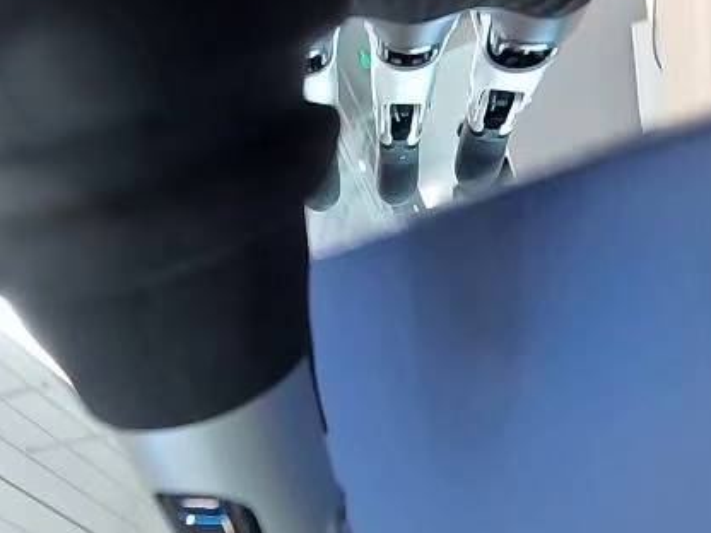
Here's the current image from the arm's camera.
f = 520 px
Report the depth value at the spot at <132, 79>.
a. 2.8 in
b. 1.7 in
b. 1.7 in

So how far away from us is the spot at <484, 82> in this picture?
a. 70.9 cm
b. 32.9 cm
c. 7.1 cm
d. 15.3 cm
d. 15.3 cm

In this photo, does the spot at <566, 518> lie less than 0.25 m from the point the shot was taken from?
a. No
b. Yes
b. Yes

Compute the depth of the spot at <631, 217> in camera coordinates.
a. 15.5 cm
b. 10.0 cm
b. 10.0 cm

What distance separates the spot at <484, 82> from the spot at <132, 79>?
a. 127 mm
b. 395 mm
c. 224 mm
a. 127 mm

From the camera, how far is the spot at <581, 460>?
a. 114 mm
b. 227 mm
a. 114 mm

